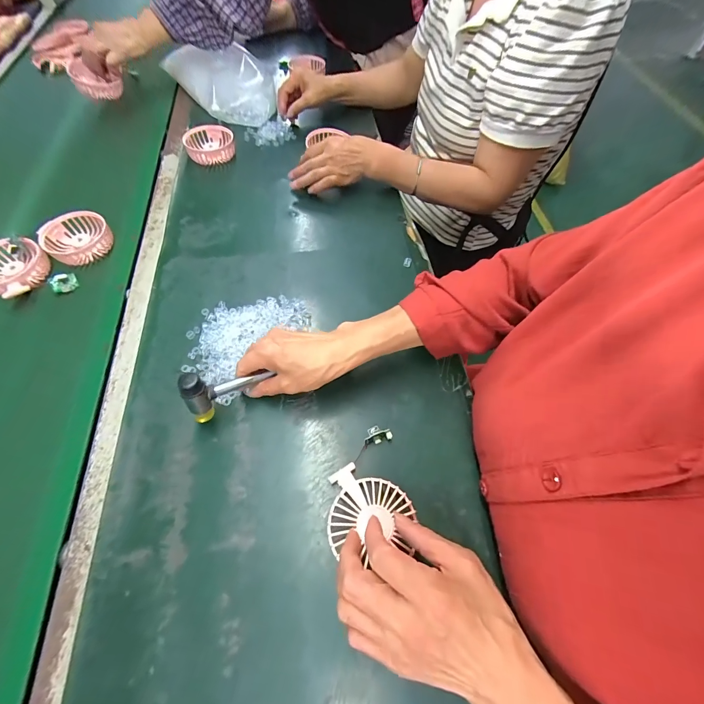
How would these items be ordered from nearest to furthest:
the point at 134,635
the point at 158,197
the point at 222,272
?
the point at 134,635 → the point at 222,272 → the point at 158,197

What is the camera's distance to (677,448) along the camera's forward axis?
175 millimetres

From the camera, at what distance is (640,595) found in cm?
17.5

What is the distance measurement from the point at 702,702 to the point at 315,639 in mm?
251

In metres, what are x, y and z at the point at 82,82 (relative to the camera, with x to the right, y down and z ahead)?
(-0.514, -0.515, 0.617)

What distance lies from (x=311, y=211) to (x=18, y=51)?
3.128ft

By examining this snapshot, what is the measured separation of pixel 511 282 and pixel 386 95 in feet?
2.084

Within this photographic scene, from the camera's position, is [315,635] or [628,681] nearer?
[628,681]

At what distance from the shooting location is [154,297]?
0.451 metres

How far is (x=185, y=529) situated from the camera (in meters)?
0.317

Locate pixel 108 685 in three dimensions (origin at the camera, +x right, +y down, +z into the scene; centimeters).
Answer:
(-19.3, 26.3, 25.5)

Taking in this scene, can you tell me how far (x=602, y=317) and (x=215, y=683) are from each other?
420mm

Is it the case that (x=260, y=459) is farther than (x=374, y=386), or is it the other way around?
(x=374, y=386)

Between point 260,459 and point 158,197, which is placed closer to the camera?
point 260,459

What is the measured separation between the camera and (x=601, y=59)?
0.430m

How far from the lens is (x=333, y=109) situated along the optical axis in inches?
27.37

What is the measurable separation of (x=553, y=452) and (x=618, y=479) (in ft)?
0.151

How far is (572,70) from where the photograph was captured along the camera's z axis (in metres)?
0.406

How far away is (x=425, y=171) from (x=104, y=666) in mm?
699

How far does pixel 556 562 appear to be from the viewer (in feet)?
0.732

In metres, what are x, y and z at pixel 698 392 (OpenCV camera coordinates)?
(0.187, 0.022, 0.175)

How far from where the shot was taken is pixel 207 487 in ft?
1.104

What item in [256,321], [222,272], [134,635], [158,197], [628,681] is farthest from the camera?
[158,197]
